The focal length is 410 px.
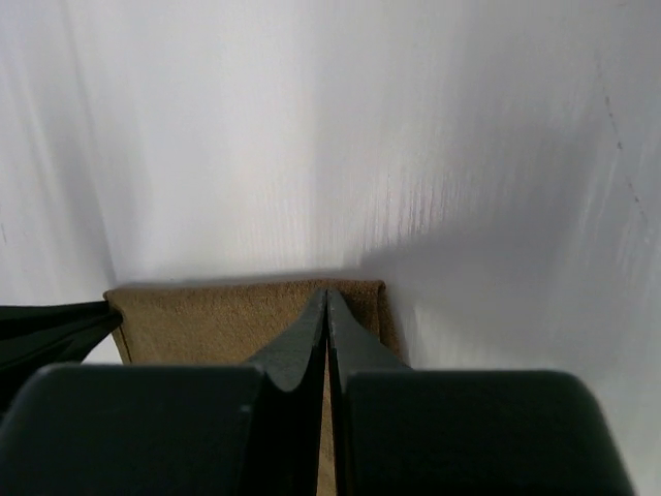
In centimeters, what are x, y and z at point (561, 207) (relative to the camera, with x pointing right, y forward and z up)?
(5.8, 10.2, 1.0)

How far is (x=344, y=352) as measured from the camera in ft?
0.281

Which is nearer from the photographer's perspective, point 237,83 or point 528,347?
point 528,347

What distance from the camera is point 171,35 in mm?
168

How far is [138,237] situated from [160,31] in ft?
0.391

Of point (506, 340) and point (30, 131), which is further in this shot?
point (30, 131)

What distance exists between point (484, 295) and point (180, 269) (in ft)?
0.546

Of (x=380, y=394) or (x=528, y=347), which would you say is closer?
(x=380, y=394)

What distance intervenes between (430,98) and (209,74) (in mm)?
96

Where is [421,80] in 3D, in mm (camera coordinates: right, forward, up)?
(25, 112, 47)

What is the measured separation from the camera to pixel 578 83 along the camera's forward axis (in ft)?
0.299

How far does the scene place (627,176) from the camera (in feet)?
0.300

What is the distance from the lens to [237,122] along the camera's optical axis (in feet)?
0.529

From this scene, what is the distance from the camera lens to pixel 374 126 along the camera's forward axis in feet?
0.412

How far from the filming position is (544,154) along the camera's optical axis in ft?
0.328

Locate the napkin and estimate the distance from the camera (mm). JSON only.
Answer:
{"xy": [207, 320], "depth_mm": 210}

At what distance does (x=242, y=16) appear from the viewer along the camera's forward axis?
14.3cm

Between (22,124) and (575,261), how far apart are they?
362 millimetres
